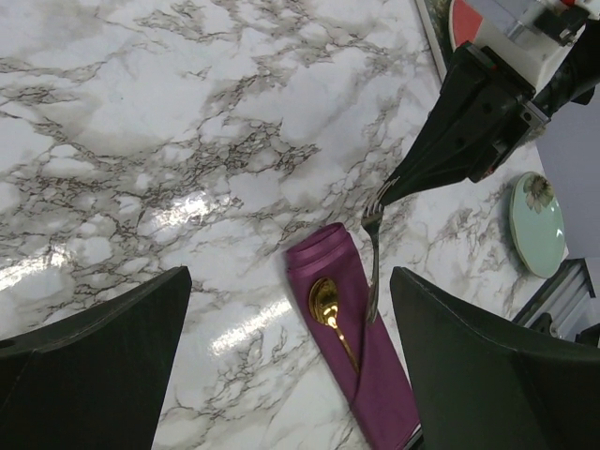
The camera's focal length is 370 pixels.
The pale green plate @ (537, 225) lies at a distance from the gold spoon @ (328, 309) of about fifty-three centimetres.
The range from the camera to the surface at (29, 29) is twenty-eight centimetres.
From where the picture was taken, the gold spoon @ (328, 309) is about thirty-eight centimetres away.
The pale green plate @ (537, 225) is at a depth of sixty-nine centimetres.
Relative to the camera, the narrow long case @ (380, 380) sits at a depth of forty-two centimetres.
Ranking the surface at (300, 185) and the surface at (405, 247) by depth, the farther comes out as the surface at (405, 247).
